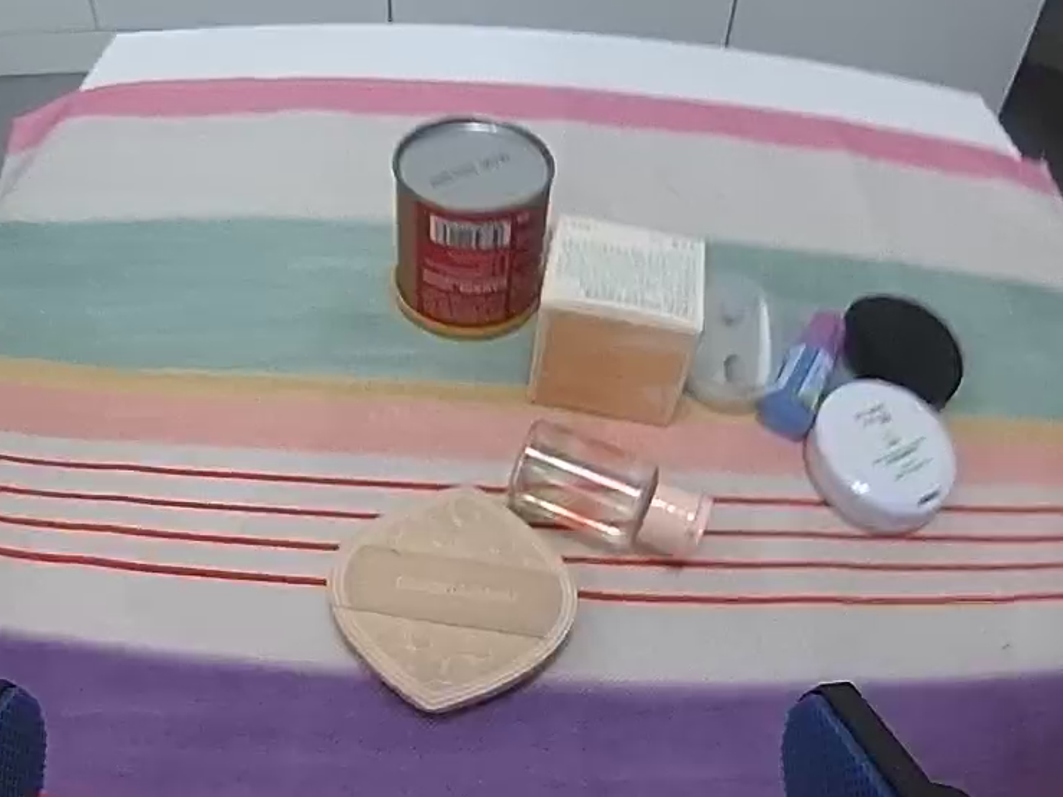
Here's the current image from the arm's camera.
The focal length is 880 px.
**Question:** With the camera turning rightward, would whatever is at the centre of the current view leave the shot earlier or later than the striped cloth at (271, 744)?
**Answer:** later

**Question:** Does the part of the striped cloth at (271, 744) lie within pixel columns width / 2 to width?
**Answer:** no

